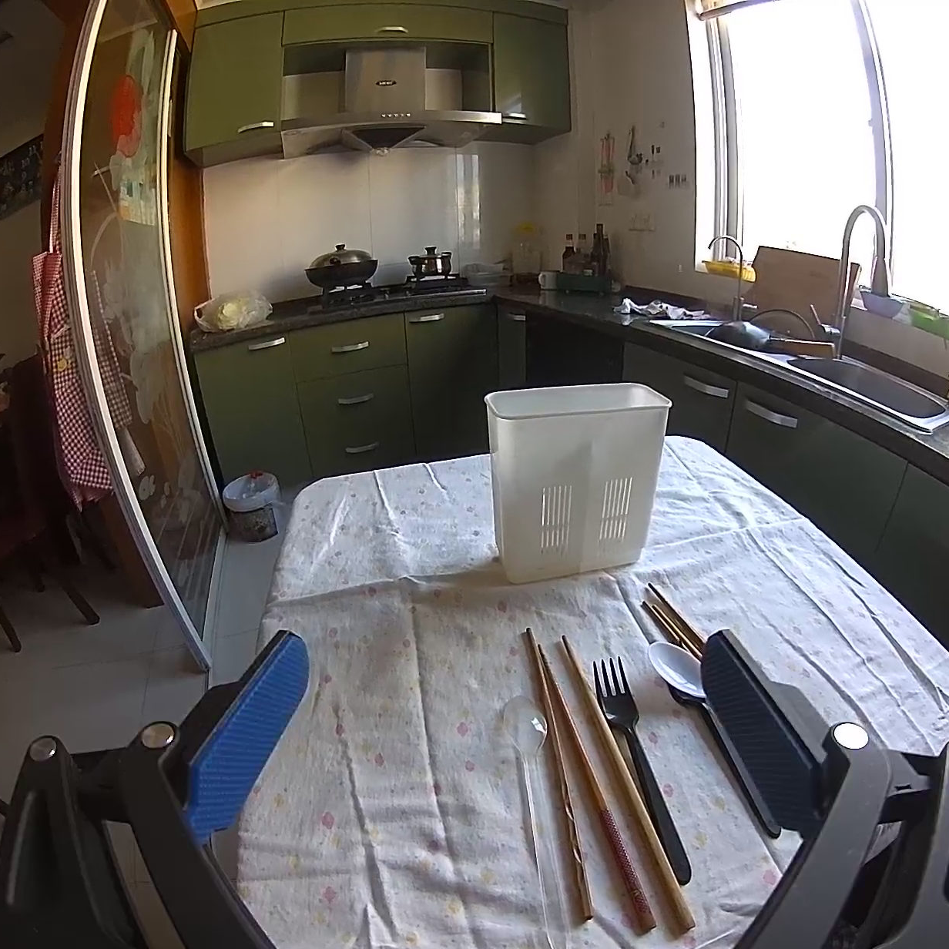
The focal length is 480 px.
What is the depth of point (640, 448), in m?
0.367
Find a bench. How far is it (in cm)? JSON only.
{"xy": [370, 771], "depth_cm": 25.6}
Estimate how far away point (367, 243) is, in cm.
201.2
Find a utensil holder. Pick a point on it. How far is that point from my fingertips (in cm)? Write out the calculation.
Where the fingertips would meet: pixel (502, 628), depth ≈ 13.1 cm
Utensil holder: pixel (578, 482), depth ≈ 37.1 cm
Ahead = object depth − fingertip depth = 37.1 − 13.1 = 24.0 cm
Right of the fingertips ≈ 5.9 cm
Down from the fingertips ≈ -5.2 cm
Total distance = √(ahead² + right² + down²) = √(24.0² + 5.9² + (-5.2)²) = 25.3 cm
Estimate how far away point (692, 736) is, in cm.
27.1
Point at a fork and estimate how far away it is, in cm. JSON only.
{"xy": [635, 752], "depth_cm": 26.2}
